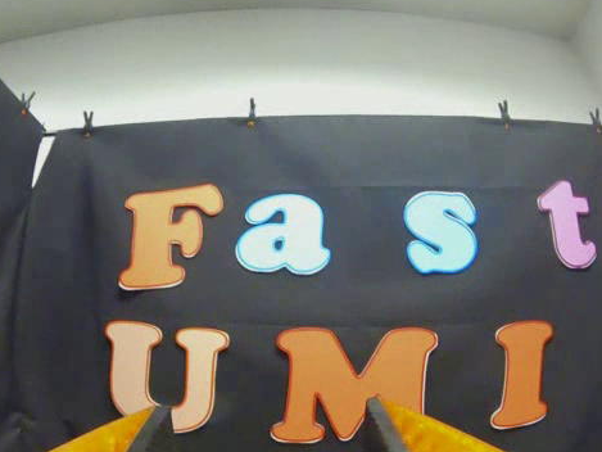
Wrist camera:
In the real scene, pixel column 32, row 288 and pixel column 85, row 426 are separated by 0.519 m, point to point.
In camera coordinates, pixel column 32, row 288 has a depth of 1.067 m.
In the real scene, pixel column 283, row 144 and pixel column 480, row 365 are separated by 0.905 m, point to point.
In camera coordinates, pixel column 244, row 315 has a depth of 0.997 m.
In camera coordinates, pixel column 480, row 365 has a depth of 0.863 m.
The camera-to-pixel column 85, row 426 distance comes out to 0.913 m.
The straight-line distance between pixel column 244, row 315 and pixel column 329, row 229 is 0.335 m.
